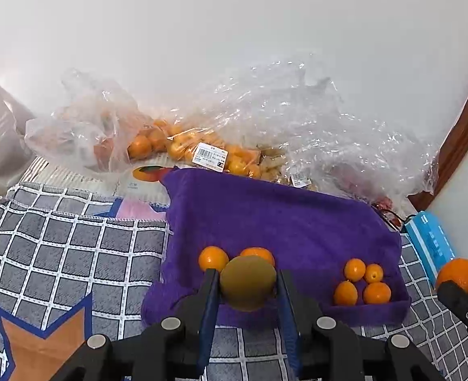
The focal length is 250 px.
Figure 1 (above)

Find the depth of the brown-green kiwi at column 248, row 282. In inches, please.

roughly 4.0in

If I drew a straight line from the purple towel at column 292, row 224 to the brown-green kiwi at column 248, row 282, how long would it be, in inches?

roughly 10.9in

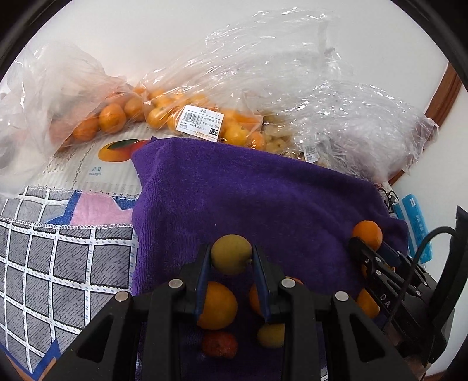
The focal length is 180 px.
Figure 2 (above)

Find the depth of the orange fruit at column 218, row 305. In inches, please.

roughly 3.7in

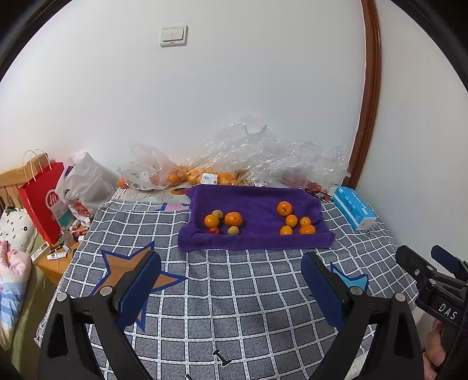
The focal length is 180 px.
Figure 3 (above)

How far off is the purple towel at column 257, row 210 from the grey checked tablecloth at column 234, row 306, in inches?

roughly 11.0in

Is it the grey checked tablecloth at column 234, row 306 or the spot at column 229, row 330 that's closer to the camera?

the spot at column 229, row 330

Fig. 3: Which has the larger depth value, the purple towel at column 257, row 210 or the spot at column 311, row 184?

the spot at column 311, row 184

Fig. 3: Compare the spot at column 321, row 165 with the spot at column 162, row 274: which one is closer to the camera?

the spot at column 162, row 274

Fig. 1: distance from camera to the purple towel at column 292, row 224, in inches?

roughly 14.4in

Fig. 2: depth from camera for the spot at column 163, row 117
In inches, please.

roughly 7.9in

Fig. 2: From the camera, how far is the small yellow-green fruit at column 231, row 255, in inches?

roughly 4.2in

